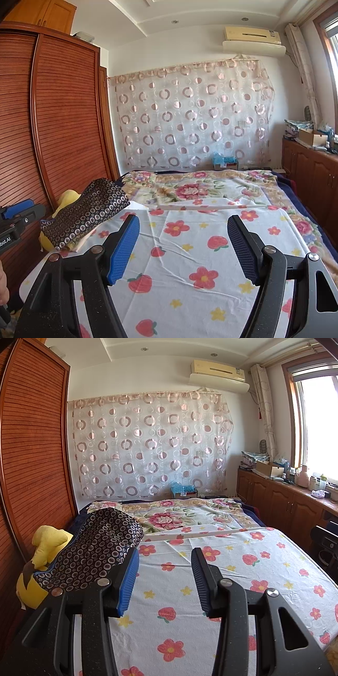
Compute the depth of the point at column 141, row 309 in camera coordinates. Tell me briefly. 0.21m or so.
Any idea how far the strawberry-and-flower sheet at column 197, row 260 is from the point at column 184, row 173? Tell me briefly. About 1.35m apart.
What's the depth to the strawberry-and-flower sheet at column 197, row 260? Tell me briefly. 0.32m from the camera.
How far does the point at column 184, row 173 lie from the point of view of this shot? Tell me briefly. About 1.66m from the camera.
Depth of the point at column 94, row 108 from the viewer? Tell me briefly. 1.30m, roughly.
